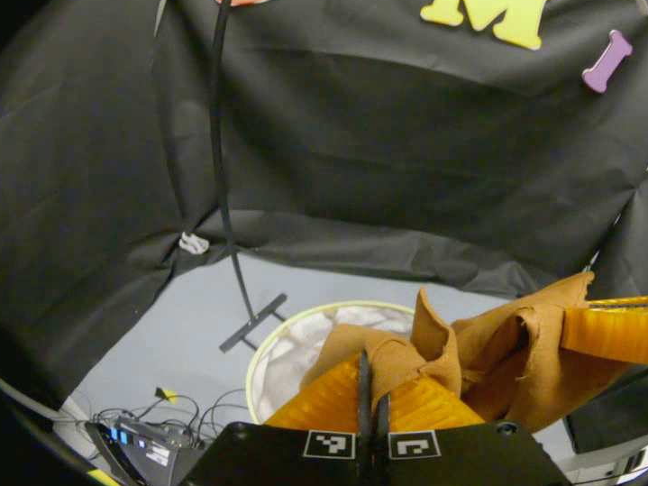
Find the distance between pixel [237, 131] and the camera.
A. 1341 mm
B. 769 mm
C. 441 mm
B
Find the distance between pixel [386, 292] and the camera.
A. 1921 mm
B. 3543 mm
C. 1042 mm
C
Find the distance between pixel [406, 150] and the camera.
A. 364 mm
B. 722 mm
B
Find the distance between pixel [417, 395] and the camera.
A. 207 mm
B. 304 mm
C. 141 mm
D. 96 mm
D
Find the distance between pixel [514, 87] and the camera.
A. 724 mm
B. 345 mm
C. 500 mm
D. 1050 mm
C
Find the distance between pixel [439, 215] and the camera.
A. 2839 mm
B. 1569 mm
C. 5139 mm
D. 867 mm
D
Distance of pixel [333, 444] from the lens?
A. 134 mm
B. 65 mm
B
I'd like to know the distance between pixel [417, 395] and pixel [439, 215].
A. 1456 mm
B. 2481 mm
C. 855 mm
C
